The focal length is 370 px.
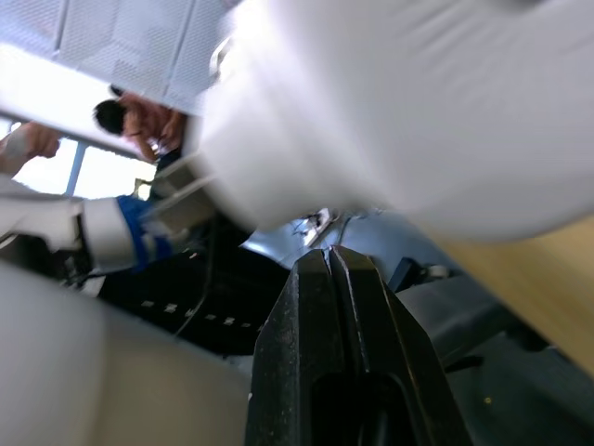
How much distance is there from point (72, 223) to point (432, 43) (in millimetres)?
304

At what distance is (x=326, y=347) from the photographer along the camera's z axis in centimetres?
6.1

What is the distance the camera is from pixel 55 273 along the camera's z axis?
0.957 ft

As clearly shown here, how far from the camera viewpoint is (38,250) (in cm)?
28.5

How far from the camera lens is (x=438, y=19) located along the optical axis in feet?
0.276

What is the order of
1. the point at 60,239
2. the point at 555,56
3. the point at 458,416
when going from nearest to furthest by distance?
the point at 458,416 < the point at 555,56 < the point at 60,239

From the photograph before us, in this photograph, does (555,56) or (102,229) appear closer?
(555,56)

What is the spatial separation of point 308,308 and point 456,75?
6.6 centimetres

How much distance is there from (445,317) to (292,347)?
44.3cm

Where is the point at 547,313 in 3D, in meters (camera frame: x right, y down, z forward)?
(0.179, 0.063, 0.257)

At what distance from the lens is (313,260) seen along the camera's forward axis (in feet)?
0.270

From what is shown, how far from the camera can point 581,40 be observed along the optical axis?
78 mm

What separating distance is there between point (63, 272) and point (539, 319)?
0.369 meters

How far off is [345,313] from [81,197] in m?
0.320

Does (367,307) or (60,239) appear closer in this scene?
(367,307)

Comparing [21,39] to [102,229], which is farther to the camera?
[21,39]

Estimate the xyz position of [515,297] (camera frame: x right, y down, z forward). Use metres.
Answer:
(0.169, 0.056, 0.278)

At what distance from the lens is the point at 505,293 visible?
0.937 feet

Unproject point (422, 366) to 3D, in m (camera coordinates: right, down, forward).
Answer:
(0.021, 0.024, 0.061)

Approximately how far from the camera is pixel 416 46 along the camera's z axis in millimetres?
87

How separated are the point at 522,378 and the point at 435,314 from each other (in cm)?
54.8

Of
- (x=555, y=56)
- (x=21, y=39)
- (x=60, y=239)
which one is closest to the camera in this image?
(x=555, y=56)

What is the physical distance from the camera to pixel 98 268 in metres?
0.305
